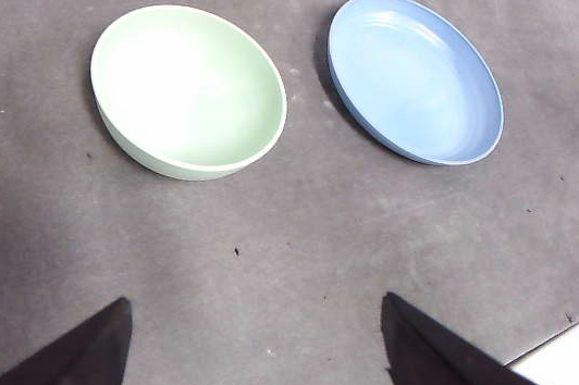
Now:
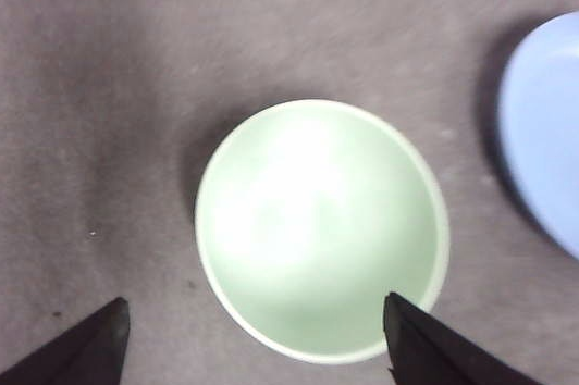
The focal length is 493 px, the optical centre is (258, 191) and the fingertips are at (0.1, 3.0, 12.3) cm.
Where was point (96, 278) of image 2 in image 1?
[4, 144]
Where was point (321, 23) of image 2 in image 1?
out of view
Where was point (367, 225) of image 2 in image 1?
[234, 115]
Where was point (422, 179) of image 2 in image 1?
[271, 69]
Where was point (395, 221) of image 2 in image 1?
[253, 106]
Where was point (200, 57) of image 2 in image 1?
[96, 1]
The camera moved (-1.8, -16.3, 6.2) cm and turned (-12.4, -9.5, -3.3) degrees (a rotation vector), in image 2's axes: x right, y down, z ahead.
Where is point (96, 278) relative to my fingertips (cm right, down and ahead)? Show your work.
Match in image 1: (4, 144)
Lens distortion: small
With the camera's turn undone = (4, 144) rotated by (12.4, 9.5, 3.3) degrees = (97, 27)
Disparity in y = 27 - 278 = -251 px
Pixels from centre = 27 - 191 = -164 px
Depth = (focal length × move down - pixels from centre × move ahead) / disparity = (493 × (-16.3) - (-164) × 6.2) / (-251) = (-8035.9 - (-1016.8)) / (-251) = -7019.1 / (-251) = 28.0 cm
Right of the camera = (x - centre x) × depth / focal length = (96 - 258) × 28.0 / 493 = -9.2 cm
Down from the camera = (y - centre y) × depth / focal length = (278 - 191) × 28.0 / 493 = 4.9 cm
From the fingertips = (right, down, depth) - fingertips = (-9.2, 4.9, 28.0) - (0.1, 3.0, 12.3) = (-9.3, 1.9, 15.7) cm
Would closing now pinch that exact spot? no
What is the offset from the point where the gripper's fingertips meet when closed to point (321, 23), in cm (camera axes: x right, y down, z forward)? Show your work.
Match in image 1: out of view, so can't triangulate
Depth by eye ≈ 34.5 cm
Right of the camera = (x - centre x) × depth / focal length = (321 - 258) × 34.5 / 493 = 4.4 cm
Down from the camera = (y - centre y) × depth / focal length = (23 - 191) × 34.5 / 493 = -11.8 cm
From the fingertips = (right, down, depth) - fingertips = (4.4, -11.8, 34.5) - (0.1, 3.0, 12.3) = (4.3, -14.8, 22.2) cm
Would closing now pinch that exact spot? no
